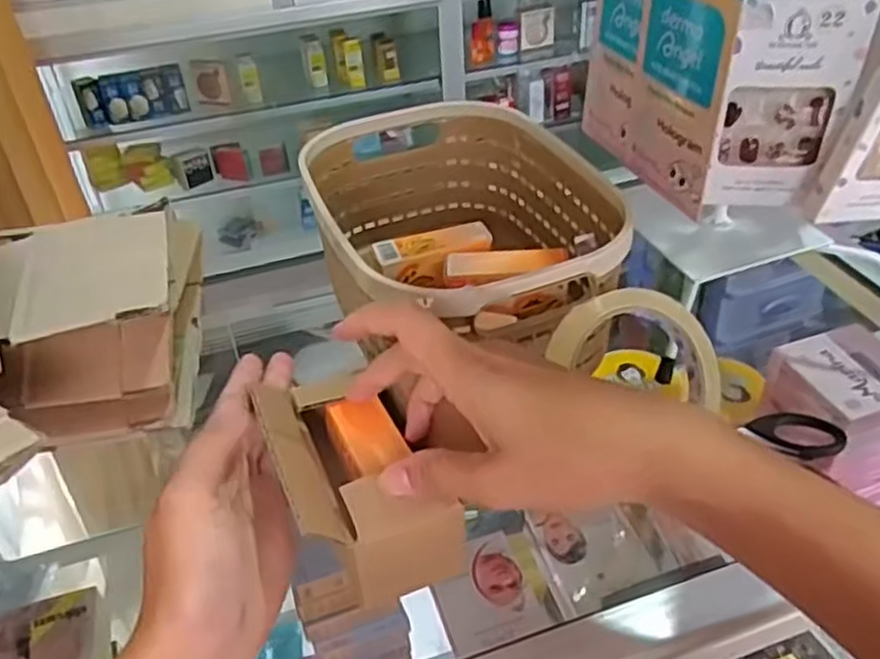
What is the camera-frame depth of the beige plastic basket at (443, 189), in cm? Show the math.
Edge pixels: (317, 227), (633, 227)
Physical span across the line of sight: about 19.8 cm
Span in pixels = 633 - 317 = 316 px
Focal length: about 760 px
Depth = focal length * physical span / span in pixels = 760 * 19.8 / 316 = 47.6 cm
